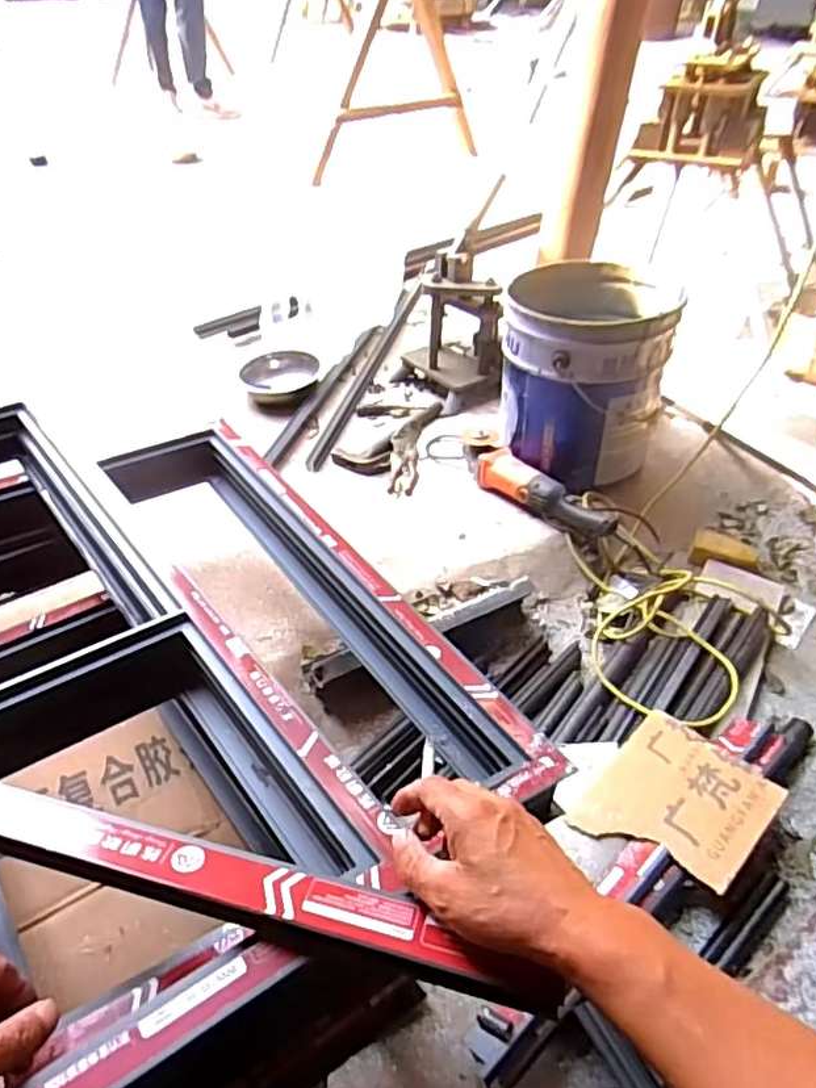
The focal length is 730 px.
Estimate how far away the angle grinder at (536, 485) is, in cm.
128.0
